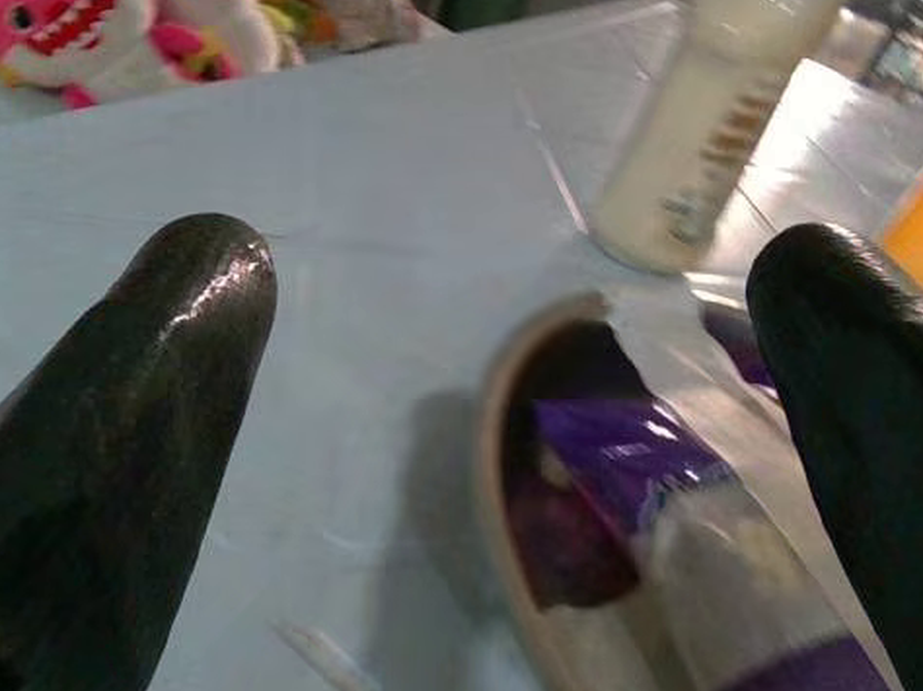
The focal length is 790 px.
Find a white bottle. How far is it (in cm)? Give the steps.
Pixel: (766, 4)
Edge pixels: (679, 48), (778, 103)
Size in the image = √((778 - 679)² + (103 - 48)²) = 113 px
Physical size ≈ 3.6 cm
Depth = focal length · physical size / size in the image = 790 · 3.6 / 113 = 25.2 cm
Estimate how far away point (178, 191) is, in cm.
23.9
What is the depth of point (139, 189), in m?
0.234
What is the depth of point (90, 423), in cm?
6.0
